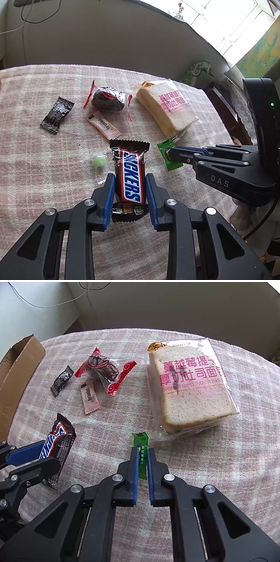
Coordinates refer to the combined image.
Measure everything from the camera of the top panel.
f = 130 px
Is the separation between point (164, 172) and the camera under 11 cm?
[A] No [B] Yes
[A] No
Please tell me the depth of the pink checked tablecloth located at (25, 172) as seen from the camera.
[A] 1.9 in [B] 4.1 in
[B] 4.1 in
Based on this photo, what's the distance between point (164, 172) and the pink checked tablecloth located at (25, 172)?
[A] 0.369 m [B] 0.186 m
[B] 0.186 m
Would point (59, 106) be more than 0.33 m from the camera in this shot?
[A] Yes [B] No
[B] No
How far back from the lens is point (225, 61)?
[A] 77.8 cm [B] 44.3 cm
[A] 77.8 cm
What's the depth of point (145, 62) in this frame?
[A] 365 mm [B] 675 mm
[B] 675 mm
